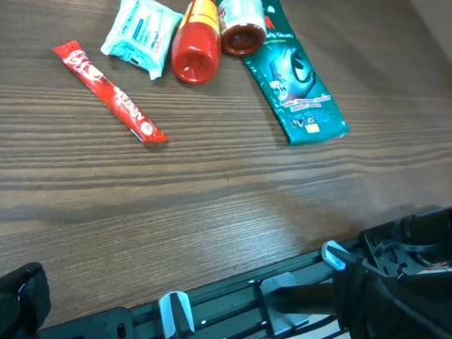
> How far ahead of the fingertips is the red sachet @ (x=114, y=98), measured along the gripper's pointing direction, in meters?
0.259 m.
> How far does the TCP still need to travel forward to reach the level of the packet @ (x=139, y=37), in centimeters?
Still 31.5 cm.
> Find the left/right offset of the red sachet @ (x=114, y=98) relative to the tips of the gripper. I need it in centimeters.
8.8 cm left, approximately.
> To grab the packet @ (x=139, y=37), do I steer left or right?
From what I can see, left.
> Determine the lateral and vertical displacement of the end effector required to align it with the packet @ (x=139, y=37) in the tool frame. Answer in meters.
The gripper should go 0.065 m left and 0.055 m up.
